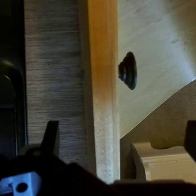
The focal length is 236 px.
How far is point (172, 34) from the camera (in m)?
0.42
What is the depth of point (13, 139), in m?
0.20
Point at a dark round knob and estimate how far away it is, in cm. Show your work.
Pixel: (128, 70)
Opposite edges: (127, 53), (128, 87)
Size in the image = sqrt((128 - 127)^2 + (87 - 53)^2) = 34 px
Real size ≈ 2.7 cm
Distance = focal length * real size / size in the image = 236 * 2.7 / 34 = 18.7 cm
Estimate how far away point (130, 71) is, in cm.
17.7
